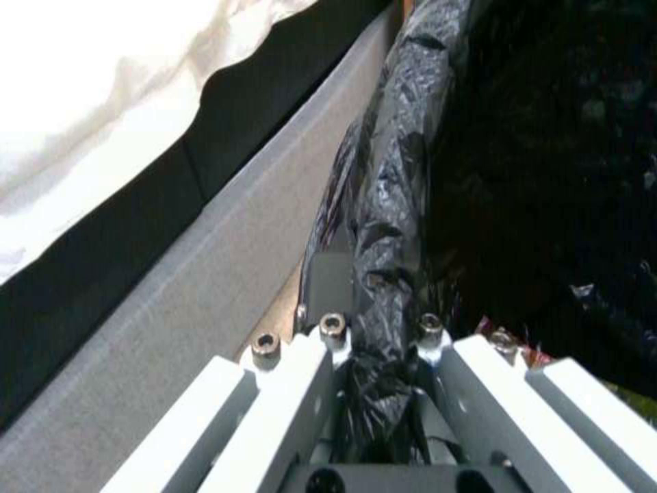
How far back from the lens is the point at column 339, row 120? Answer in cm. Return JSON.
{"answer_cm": 73.1}
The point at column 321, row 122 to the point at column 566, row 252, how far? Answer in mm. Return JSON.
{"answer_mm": 516}
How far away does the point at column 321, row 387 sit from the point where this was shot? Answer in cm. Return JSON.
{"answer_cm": 8.6}
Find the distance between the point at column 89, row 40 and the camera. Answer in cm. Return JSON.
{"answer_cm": 24.6}
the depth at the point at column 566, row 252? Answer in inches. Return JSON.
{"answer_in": 8.6}
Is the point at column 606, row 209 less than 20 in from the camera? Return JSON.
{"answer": true}
